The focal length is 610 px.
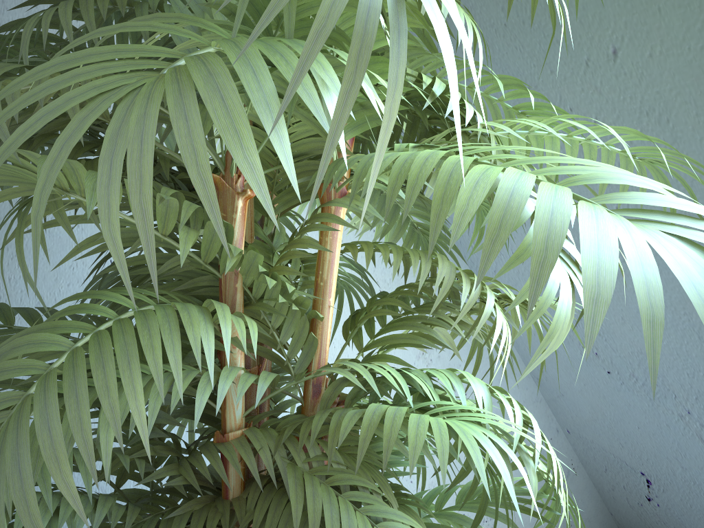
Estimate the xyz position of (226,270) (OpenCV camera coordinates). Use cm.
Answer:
(-11, 1, 52)

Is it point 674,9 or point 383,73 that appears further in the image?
point 674,9

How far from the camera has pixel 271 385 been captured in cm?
66

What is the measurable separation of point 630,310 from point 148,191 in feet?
5.14

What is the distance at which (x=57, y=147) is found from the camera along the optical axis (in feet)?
0.84

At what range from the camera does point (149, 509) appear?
62 centimetres

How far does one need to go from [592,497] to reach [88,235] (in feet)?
6.75

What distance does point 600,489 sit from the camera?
2357 mm

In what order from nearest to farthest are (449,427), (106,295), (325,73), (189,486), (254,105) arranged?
1. (254,105)
2. (325,73)
3. (106,295)
4. (449,427)
5. (189,486)

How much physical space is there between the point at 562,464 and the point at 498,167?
2.21 meters

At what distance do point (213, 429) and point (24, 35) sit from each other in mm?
511

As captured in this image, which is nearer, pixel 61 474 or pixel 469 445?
pixel 61 474

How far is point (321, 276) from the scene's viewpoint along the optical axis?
2.13 feet

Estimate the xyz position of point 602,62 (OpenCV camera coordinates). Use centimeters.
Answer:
(49, -39, 119)

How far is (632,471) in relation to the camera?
2080 millimetres

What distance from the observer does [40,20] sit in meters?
0.59

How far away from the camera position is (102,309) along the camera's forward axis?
19.1 inches

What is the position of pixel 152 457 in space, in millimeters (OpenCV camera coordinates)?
(-222, 215, 678)

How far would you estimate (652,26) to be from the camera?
107 cm

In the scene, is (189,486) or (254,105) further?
(189,486)

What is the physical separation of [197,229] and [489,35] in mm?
1046

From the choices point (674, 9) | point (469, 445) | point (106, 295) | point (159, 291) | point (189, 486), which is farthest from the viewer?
point (674, 9)

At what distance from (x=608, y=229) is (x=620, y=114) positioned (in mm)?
1078
